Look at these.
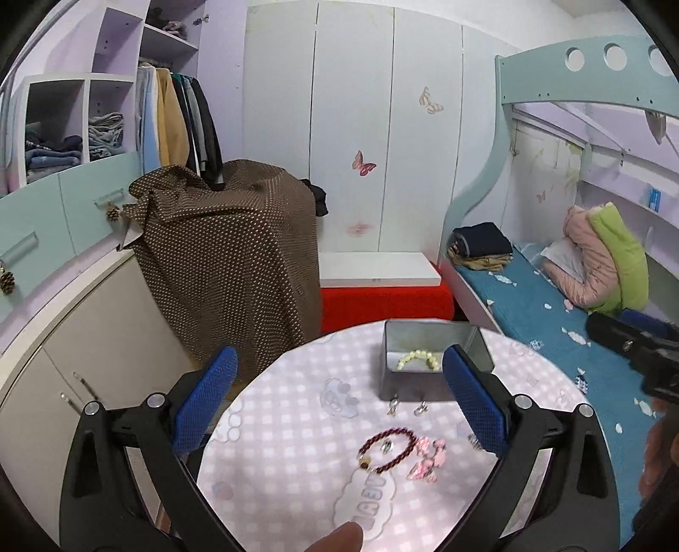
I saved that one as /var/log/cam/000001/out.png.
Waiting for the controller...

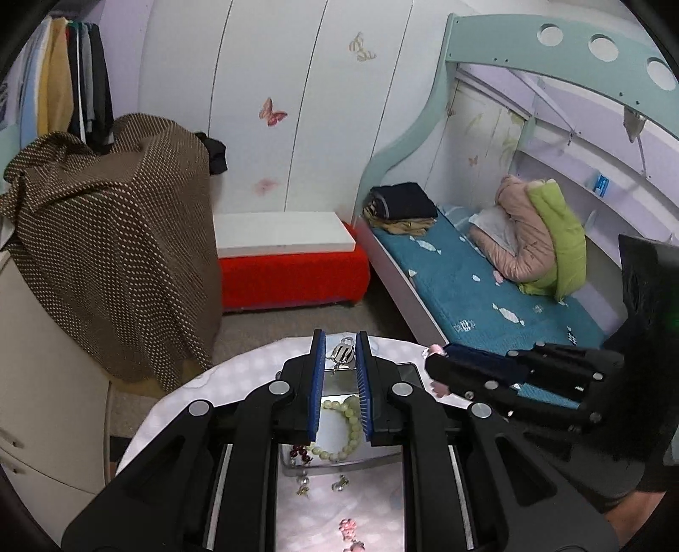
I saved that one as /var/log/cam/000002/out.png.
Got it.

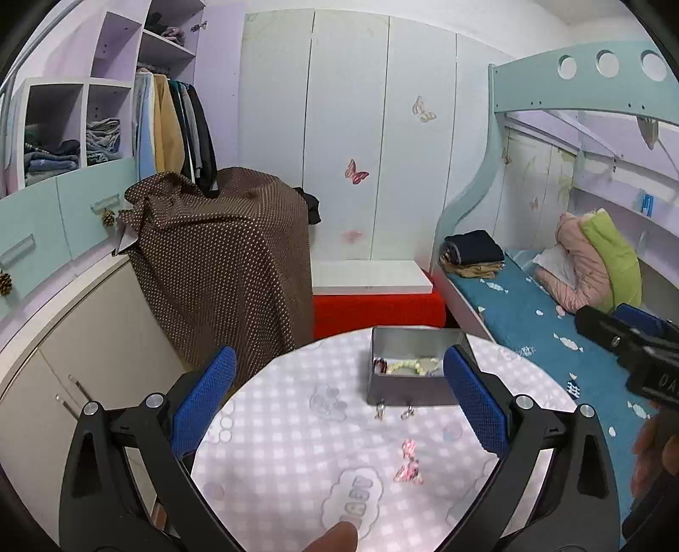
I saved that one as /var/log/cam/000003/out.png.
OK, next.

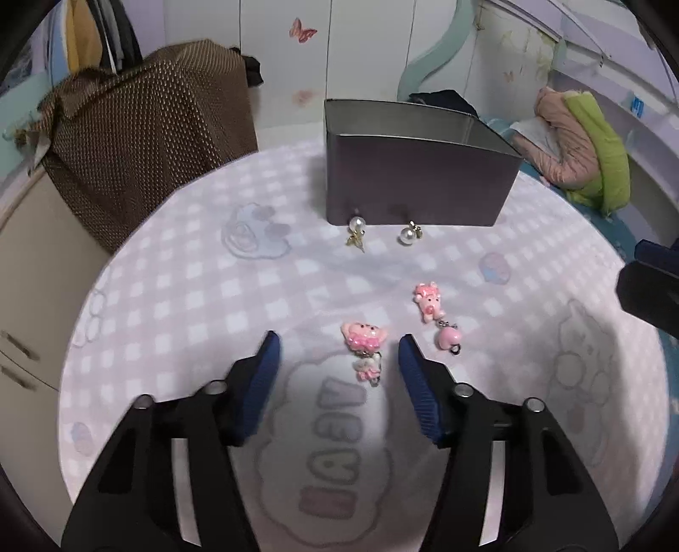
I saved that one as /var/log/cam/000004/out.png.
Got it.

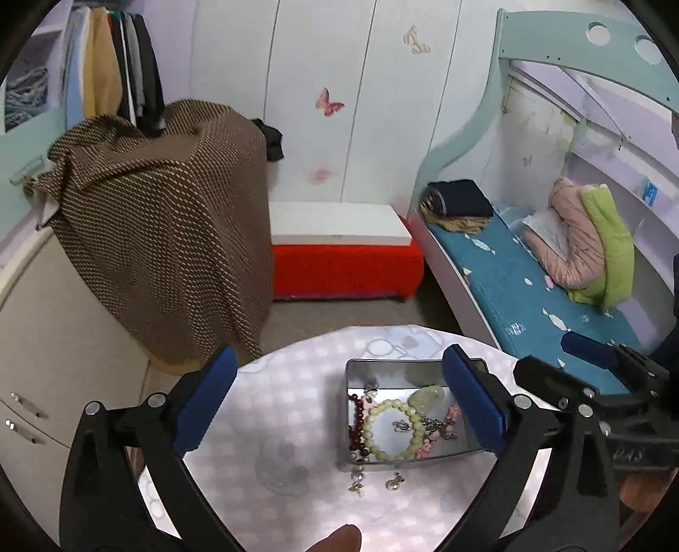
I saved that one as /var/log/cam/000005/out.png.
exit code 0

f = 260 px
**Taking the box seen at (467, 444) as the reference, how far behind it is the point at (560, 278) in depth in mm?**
Something like 681 mm.

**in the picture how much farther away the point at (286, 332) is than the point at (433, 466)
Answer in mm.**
It's 917 mm deeper.

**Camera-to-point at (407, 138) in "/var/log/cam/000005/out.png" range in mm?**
I'd say 1090 mm.

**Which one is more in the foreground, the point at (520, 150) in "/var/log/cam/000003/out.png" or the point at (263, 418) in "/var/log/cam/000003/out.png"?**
Looks like the point at (263, 418) in "/var/log/cam/000003/out.png".

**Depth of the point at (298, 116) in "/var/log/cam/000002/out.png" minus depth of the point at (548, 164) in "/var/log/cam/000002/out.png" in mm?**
Around -176 mm, I think.

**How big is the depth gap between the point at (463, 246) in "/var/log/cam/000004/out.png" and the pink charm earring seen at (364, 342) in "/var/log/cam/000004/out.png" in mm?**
49 mm more distance.

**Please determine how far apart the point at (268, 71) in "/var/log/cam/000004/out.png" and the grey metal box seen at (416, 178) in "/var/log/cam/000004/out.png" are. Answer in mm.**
Approximately 1180 mm.

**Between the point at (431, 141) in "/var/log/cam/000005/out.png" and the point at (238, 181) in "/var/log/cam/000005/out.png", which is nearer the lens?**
The point at (238, 181) in "/var/log/cam/000005/out.png", by the look of it.

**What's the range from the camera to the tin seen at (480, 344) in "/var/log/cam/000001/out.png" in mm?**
Maybe 320 mm.

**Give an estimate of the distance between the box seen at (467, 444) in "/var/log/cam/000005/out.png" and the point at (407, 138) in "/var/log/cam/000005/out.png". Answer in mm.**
1217 mm or so.

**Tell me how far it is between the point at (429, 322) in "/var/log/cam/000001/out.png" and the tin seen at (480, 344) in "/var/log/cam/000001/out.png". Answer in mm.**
Just about 83 mm.

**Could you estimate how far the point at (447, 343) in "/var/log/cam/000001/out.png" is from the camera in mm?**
About 367 mm.

